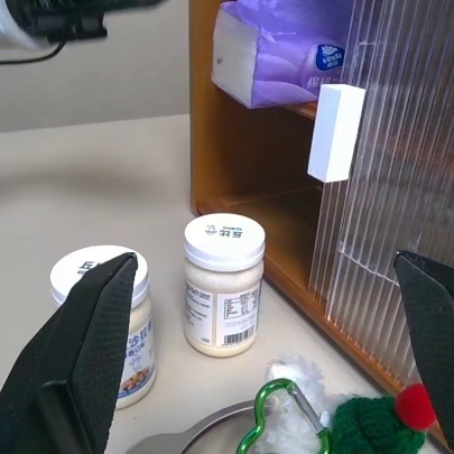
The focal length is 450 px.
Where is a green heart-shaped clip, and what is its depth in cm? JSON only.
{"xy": [275, 385], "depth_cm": 20.7}
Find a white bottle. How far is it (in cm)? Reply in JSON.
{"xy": [225, 247], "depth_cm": 28.6}
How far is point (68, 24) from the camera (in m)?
0.315
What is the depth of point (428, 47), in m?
0.214
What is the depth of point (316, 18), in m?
0.303
